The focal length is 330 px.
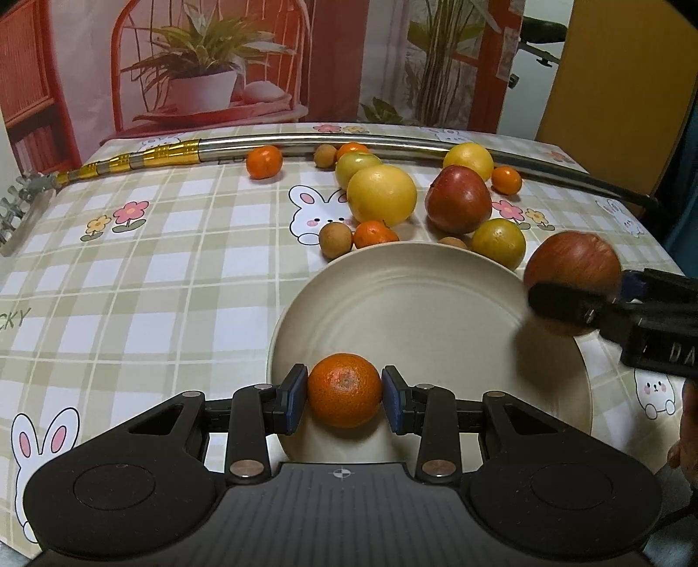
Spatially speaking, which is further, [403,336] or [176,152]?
[176,152]

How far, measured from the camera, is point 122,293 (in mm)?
211

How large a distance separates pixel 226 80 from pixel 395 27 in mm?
370

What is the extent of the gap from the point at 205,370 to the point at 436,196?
8.74 inches

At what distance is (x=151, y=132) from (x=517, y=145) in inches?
29.60

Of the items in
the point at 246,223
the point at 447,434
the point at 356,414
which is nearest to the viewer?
the point at 447,434

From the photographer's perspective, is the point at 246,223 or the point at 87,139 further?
the point at 87,139

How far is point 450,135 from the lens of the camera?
1.582 feet

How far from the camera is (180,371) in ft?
0.58

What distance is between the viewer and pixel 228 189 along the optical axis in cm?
31.0

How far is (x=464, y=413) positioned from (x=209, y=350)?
0.16 meters

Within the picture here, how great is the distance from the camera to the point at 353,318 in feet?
0.67

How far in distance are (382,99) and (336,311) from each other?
2.074ft

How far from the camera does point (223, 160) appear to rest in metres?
0.35

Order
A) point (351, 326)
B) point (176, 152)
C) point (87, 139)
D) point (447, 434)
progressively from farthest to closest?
point (87, 139) → point (176, 152) → point (351, 326) → point (447, 434)

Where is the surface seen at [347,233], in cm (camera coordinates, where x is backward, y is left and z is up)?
(-23.6, -0.3, 4.4)

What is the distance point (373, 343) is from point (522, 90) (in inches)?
44.59

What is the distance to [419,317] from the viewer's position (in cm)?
21.1

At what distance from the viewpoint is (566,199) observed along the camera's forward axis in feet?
1.24

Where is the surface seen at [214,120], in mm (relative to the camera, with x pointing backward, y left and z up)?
(-582, 274, 369)

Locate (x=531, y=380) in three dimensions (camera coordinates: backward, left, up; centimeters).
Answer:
(-18.1, -12.3, -5.7)

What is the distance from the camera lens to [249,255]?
0.25 metres

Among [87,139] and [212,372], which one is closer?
[212,372]
